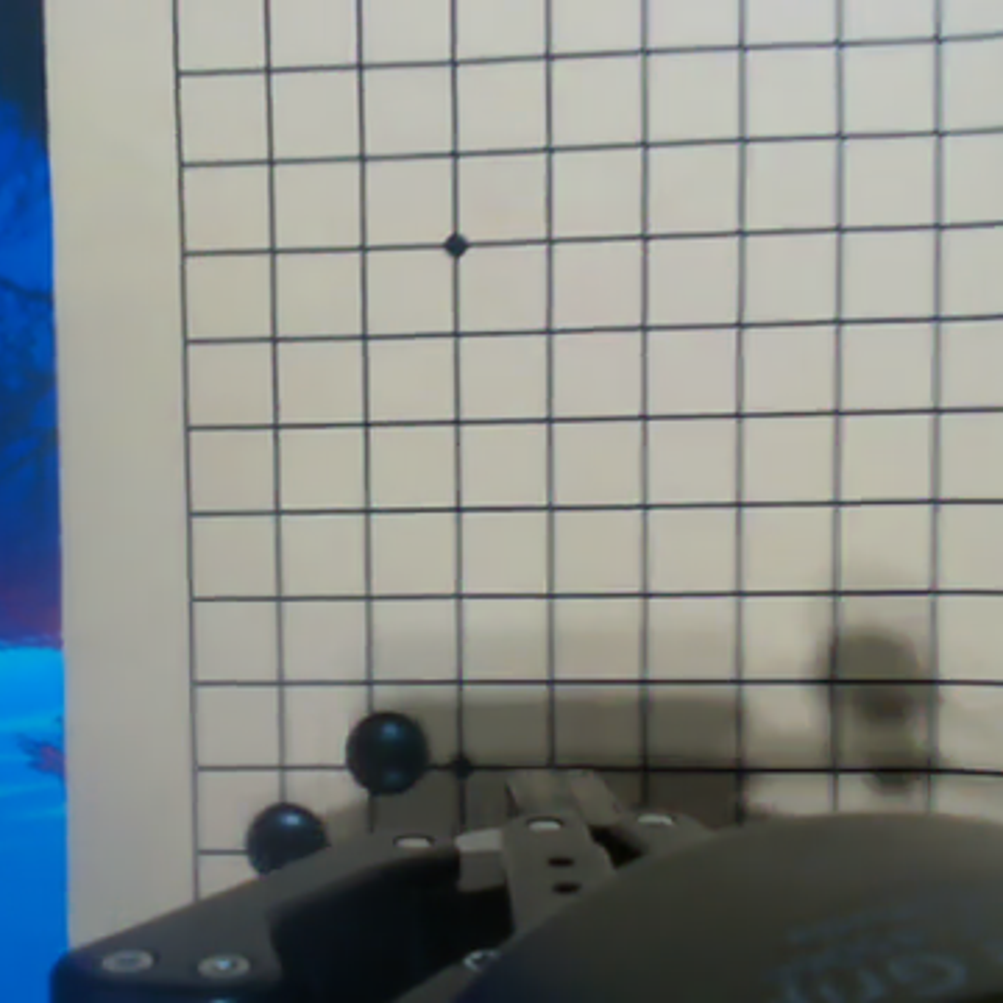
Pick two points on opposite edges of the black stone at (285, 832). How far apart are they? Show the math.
Actual span ≈ 2.2 cm
Edge pixels: (245, 850), (320, 818)
Apparent span = √((320 - 245)² + (850 - 818)²) = 82 px
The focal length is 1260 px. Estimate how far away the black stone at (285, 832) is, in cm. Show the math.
Depth = focal length · actual span / apparent span = 1260 · 2.2 / 82 = 33.8 cm
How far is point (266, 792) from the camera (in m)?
0.34
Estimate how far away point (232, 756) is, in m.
0.34
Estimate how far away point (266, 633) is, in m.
0.33
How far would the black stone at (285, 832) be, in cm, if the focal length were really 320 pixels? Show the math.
Depth = focal length · actual span / apparent span = 320 · 2.2 / 82 = 8.6 cm
